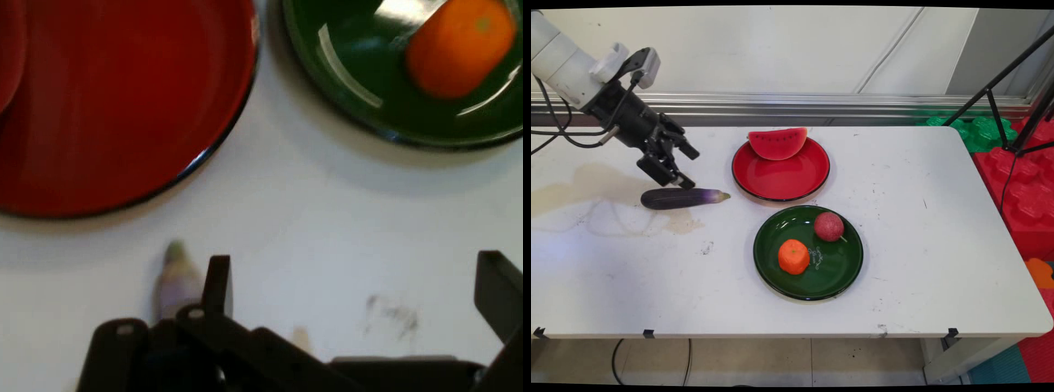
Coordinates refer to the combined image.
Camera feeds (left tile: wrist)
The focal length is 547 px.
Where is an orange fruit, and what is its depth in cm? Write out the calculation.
Location: (457, 42)
Edge pixels: (431, 17), (490, 71)
Size in pixels = √((490 − 431)² + (71 − 17)²) = 80 px
True size ≈ 5.6 cm
Distance from the camera = focal length × true size / size in pixels = 547 × 5.6 / 80 = 38.3 cm
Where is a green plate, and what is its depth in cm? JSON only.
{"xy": [339, 57], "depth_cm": 40.8}
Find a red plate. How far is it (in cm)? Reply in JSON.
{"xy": [122, 92], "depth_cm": 38.7}
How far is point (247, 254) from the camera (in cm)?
36.2
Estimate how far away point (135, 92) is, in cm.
38.7
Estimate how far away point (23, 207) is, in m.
0.336
